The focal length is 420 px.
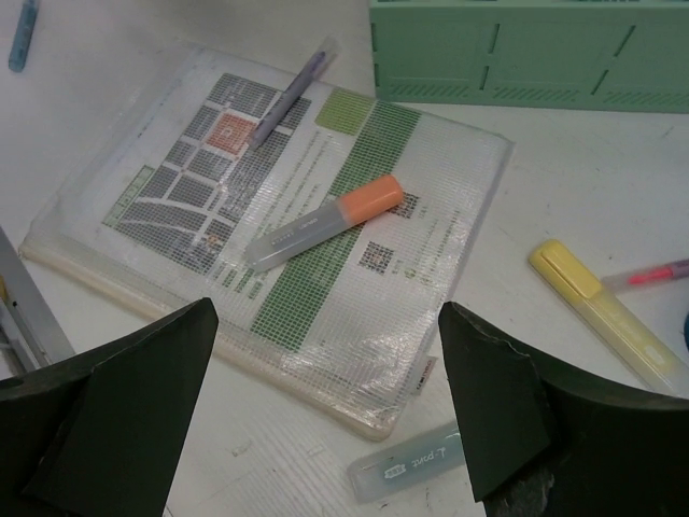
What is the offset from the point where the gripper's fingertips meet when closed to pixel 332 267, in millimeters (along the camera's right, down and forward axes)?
(-3, -15, 150)

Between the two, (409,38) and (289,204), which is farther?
(289,204)

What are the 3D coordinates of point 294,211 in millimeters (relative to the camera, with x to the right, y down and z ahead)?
(-38, -40, 319)

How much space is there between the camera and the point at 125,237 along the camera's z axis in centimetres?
32.9

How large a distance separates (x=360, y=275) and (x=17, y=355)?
0.874 feet

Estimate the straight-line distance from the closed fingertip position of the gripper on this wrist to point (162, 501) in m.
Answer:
0.073

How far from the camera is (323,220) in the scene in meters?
0.298

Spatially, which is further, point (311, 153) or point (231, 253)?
point (311, 153)

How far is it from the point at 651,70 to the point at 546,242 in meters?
0.136

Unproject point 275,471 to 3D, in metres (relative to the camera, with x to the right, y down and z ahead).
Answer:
(-0.043, 0.128, 0.261)

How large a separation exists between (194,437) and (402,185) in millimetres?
227

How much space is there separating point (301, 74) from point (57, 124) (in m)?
0.231

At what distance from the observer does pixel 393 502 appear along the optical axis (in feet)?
0.812

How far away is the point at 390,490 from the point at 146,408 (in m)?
0.191

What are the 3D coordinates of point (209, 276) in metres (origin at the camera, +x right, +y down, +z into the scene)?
(-0.099, 0.008, 0.308)

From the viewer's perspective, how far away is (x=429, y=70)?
309 millimetres

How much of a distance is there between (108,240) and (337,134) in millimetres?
200

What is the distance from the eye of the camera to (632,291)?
0.271 meters

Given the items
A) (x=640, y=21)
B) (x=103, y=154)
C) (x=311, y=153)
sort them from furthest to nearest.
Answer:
(x=103, y=154) → (x=311, y=153) → (x=640, y=21)

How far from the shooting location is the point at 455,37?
279 millimetres

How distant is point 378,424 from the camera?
0.260 meters

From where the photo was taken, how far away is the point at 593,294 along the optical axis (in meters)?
0.260

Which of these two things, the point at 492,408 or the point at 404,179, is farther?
the point at 404,179

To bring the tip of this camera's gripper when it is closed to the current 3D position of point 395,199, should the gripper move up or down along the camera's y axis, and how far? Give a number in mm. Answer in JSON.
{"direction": "up", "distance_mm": 62}

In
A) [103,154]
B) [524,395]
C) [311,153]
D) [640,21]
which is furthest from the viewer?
[103,154]

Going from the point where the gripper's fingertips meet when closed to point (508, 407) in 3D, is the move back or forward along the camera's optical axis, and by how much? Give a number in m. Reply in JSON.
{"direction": "back", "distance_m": 0.059}

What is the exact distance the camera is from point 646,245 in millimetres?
281
